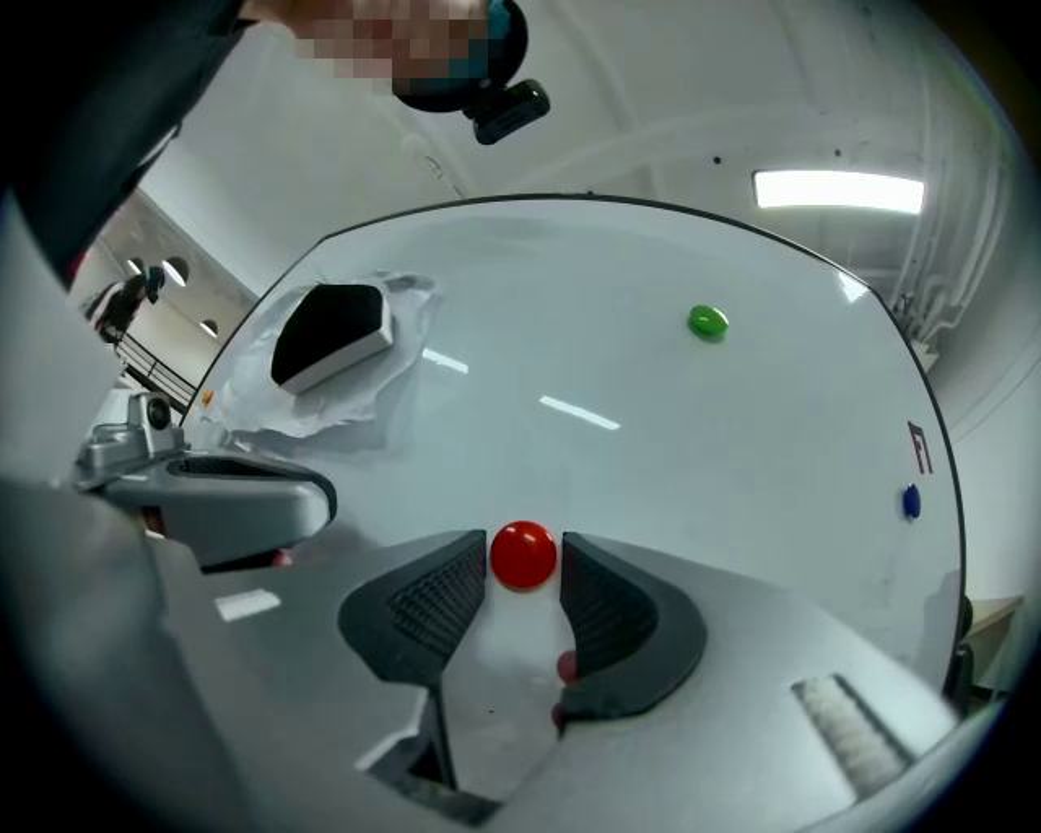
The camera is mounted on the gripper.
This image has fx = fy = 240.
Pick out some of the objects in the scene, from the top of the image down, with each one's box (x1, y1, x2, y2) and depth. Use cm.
black and white eraser: [270, 285, 394, 395], 15.8 cm
green round magnet: [688, 306, 729, 338], 15.0 cm

